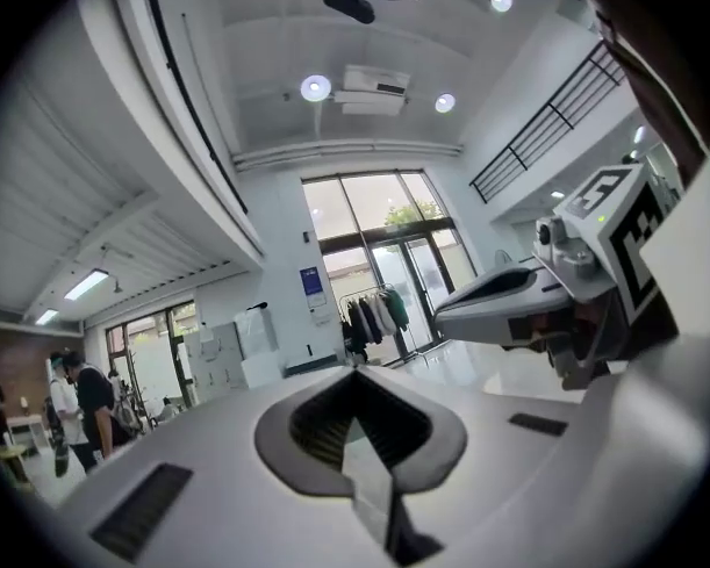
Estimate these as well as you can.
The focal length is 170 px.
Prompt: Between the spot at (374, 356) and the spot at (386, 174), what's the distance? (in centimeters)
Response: ~445.8 cm

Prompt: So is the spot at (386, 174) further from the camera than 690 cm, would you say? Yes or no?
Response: No

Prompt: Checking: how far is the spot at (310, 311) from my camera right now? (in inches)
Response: ~109.1 in

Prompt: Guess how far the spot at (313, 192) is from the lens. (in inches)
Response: ~141.6 in

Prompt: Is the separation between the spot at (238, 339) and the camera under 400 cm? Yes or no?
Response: Yes

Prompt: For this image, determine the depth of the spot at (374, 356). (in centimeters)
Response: ~310.9 cm

